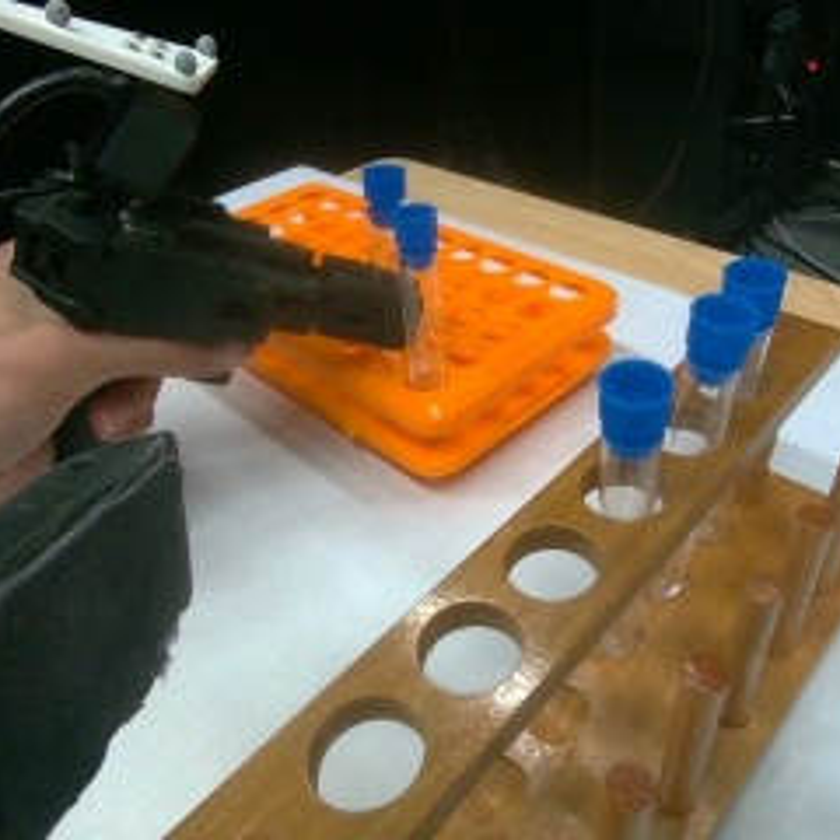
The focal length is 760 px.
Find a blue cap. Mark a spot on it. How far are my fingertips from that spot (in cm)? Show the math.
Where the fingertips would meet: at (538, 463), depth ~ 11.2 cm
Blue cap: at (635, 386), depth ~ 17.0 cm
Forward = object depth - fingertip depth = 17.0 - 11.2 = 5.8 cm
Right of the fingertips ~ 2.6 cm
Down from the fingertips ~ -1.4 cm
Straight-line distance = sqrt(forward**2 + right**2 + down**2) = sqrt(5.8**2 + 2.6**2 + (-1.4)**2) = 6.5 cm
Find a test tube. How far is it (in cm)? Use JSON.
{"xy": [414, 218], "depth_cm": 26.1}
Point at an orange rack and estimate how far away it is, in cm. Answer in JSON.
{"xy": [526, 309], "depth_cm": 34.7}
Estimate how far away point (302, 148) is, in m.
1.414
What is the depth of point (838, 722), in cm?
22.9
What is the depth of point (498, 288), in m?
0.360
